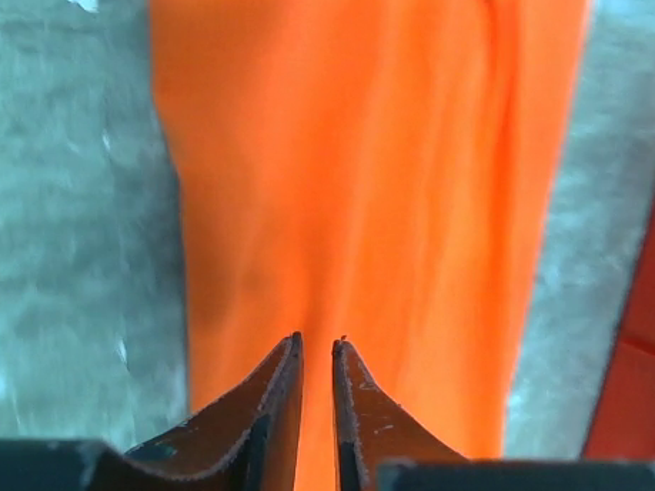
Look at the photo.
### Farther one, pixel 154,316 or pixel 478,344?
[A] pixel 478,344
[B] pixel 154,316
[A]

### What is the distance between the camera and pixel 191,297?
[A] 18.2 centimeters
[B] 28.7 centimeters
[A]

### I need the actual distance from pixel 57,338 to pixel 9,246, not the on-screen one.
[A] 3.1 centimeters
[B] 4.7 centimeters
[A]

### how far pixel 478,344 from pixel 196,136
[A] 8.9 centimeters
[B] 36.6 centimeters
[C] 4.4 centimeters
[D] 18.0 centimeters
[D]

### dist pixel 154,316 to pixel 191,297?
1.4 centimeters

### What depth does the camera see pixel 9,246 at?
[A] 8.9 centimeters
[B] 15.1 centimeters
[B]

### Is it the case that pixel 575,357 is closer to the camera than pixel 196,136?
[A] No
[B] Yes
[A]

